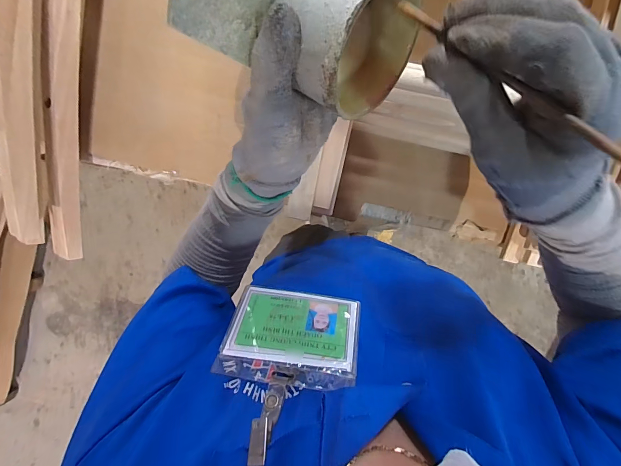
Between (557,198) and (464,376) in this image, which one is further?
(464,376)

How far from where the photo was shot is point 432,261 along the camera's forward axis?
4.555ft

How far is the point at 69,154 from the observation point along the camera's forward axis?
0.627 meters

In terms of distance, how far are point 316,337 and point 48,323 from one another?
1697 mm

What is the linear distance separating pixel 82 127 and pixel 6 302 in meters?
1.180

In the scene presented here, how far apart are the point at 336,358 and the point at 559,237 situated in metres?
0.172

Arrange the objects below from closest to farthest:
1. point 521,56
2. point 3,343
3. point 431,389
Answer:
point 521,56
point 431,389
point 3,343

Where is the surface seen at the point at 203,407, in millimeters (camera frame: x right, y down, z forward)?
(-67, 109, 209)

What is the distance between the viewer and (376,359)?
0.247 metres

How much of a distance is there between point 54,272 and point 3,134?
1.190 meters

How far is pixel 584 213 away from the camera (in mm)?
201

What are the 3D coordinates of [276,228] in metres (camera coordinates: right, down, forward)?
(-0.140, -0.017, 1.402)

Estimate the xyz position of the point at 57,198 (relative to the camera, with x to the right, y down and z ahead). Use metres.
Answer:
(-0.481, -0.066, 0.636)

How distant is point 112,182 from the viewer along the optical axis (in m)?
1.425

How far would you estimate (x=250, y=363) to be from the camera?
23.8 centimetres

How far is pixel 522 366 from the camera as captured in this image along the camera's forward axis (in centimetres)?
25.6

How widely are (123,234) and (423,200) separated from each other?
4.290 feet

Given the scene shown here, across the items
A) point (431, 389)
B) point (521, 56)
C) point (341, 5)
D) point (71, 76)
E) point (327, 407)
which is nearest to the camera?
point (521, 56)

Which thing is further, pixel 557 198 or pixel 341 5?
pixel 557 198

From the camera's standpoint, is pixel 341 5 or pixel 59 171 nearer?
pixel 341 5

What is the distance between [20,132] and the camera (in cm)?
52.2

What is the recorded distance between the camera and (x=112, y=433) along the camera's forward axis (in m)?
0.198

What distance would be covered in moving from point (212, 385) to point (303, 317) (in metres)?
0.083
